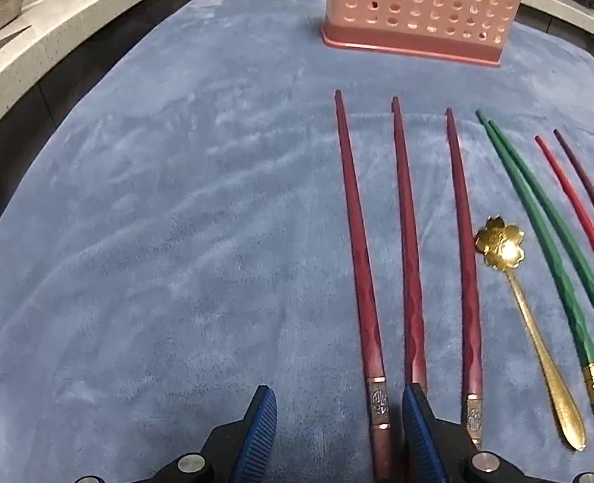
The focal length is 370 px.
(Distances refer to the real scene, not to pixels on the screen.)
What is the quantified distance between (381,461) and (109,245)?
0.16 metres

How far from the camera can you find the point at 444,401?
0.13m

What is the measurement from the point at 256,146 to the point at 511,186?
0.524 feet

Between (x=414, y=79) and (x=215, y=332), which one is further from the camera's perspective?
(x=414, y=79)

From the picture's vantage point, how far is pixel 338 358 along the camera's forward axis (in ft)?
0.46

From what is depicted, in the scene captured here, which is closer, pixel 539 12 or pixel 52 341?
pixel 52 341

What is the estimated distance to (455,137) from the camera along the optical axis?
0.22 metres

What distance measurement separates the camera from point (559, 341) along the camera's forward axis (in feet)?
0.45

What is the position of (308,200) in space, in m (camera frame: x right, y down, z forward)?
(0.006, -0.022, 0.190)

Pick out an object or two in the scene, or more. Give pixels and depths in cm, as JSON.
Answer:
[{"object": "blue mat", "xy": [128, 267], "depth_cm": 16.8}, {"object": "gold flower spoon", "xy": [526, 321], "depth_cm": 14.6}]

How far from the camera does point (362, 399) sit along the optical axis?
5.08 inches

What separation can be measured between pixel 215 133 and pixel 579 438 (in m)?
0.26

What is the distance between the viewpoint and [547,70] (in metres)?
0.34

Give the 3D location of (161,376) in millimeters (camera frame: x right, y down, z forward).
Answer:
(-57, 53, 136)

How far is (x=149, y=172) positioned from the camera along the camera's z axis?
8.25 inches

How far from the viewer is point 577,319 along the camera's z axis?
0.14 meters

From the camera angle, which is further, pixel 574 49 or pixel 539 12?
pixel 539 12

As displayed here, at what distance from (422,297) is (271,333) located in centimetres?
6.8
